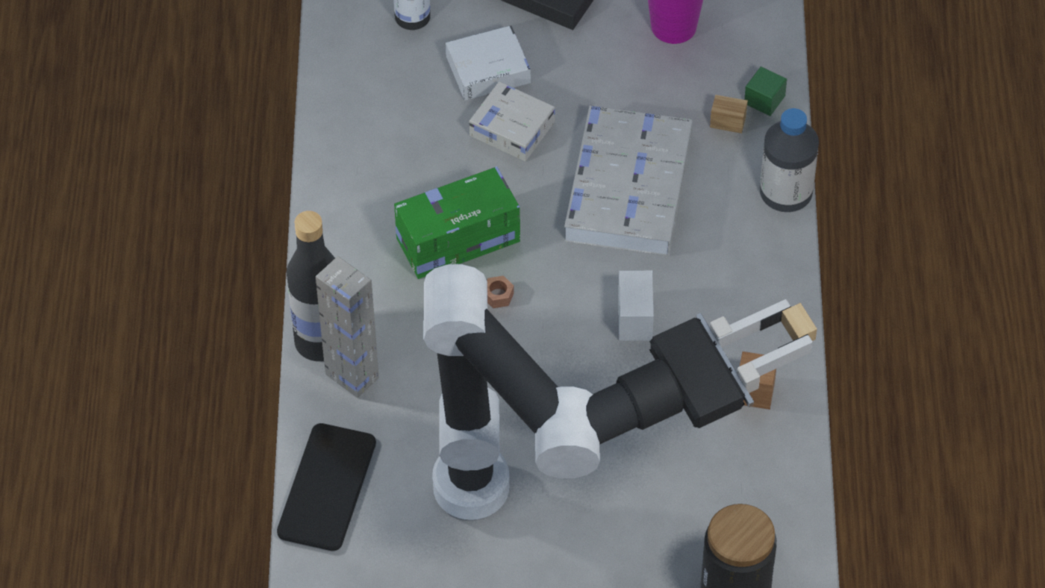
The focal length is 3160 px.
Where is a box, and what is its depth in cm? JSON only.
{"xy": [512, 121], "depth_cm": 378.5}
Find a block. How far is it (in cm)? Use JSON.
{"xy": [635, 305], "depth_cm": 360.7}
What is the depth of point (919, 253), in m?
4.654
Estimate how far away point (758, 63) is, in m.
3.873
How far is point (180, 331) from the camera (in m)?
4.580
